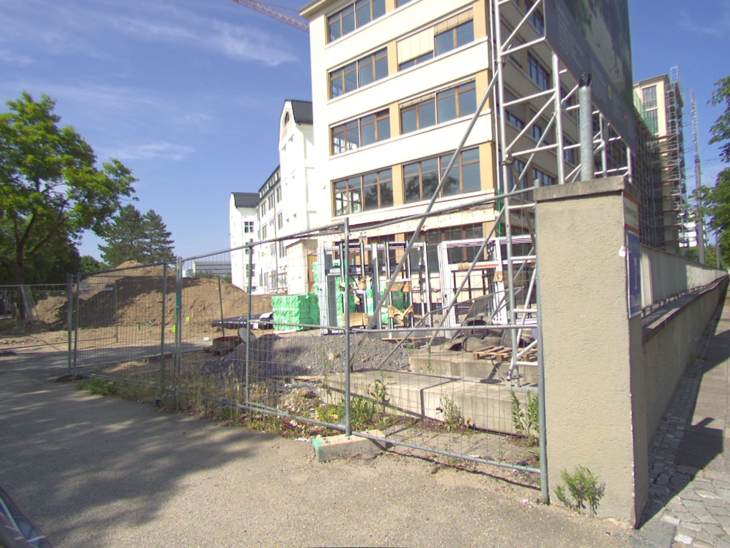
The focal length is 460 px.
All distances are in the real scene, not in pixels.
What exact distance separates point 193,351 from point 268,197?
64.3 metres

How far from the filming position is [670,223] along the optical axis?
208 feet

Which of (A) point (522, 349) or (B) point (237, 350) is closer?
(A) point (522, 349)

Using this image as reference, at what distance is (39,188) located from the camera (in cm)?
2173

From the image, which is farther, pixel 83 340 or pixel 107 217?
pixel 107 217

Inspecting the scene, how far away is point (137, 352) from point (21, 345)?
6.09 metres

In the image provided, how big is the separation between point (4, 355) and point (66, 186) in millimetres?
14466

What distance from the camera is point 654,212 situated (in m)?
63.3

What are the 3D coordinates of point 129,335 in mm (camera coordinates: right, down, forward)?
(-9511, 2409, 18306)

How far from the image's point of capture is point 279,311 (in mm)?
17563

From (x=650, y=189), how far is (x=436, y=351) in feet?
225

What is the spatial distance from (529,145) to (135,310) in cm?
2268

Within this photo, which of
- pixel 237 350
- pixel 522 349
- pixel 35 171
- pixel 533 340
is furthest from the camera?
pixel 35 171

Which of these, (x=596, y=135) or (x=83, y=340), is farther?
(x=83, y=340)

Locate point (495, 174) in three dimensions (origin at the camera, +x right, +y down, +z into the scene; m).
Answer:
(7.10, -5.25, 24.76)

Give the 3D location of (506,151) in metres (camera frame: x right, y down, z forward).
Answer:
(1.38, -1.16, 4.45)

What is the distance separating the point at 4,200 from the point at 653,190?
239 feet

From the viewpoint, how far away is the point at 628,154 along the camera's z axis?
7372 mm

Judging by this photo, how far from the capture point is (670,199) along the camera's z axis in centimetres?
6578

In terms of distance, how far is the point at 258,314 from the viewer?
1986 cm

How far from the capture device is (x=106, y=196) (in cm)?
2265

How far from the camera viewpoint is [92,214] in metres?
21.8

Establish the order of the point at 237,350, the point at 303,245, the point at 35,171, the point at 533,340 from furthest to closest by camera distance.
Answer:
1. the point at 303,245
2. the point at 35,171
3. the point at 237,350
4. the point at 533,340
